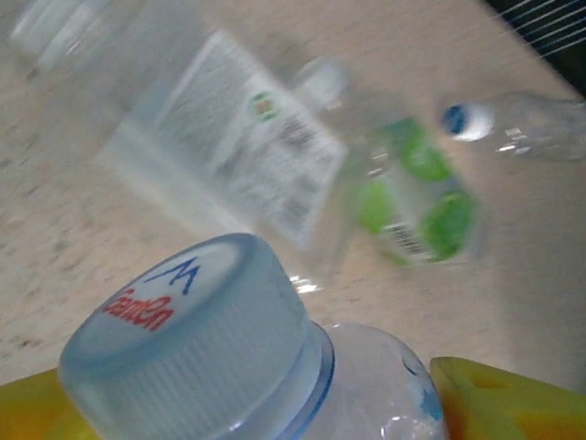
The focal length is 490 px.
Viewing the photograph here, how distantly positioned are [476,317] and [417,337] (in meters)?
0.081

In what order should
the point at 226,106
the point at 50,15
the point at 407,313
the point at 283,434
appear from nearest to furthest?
the point at 283,434 < the point at 50,15 < the point at 226,106 < the point at 407,313

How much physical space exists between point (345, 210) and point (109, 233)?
10.9 cm

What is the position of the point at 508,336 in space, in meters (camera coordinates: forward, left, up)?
(0.423, -0.186, -0.100)

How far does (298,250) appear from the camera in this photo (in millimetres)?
213

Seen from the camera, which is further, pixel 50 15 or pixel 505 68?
pixel 505 68

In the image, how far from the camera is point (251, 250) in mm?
71

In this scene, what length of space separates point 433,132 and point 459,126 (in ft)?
0.069

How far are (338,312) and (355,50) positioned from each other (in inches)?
7.43

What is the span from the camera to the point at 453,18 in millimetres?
463

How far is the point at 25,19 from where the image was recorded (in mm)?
168

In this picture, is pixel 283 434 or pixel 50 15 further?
pixel 50 15

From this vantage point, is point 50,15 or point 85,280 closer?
point 50,15

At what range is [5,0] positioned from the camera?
196mm

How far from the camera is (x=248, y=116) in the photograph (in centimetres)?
20.6

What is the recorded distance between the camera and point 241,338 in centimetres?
6.1

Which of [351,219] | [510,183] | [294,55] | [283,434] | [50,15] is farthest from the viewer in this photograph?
[510,183]

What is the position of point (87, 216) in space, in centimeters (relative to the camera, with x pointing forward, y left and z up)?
(20.5, 8.8, 0.1)

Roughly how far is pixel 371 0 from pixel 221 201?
10.39 inches

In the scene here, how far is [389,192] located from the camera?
0.888ft

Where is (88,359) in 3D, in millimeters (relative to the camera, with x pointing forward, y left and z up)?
(62, 26, -18)

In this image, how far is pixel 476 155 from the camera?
1.451 feet

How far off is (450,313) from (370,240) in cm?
10.0
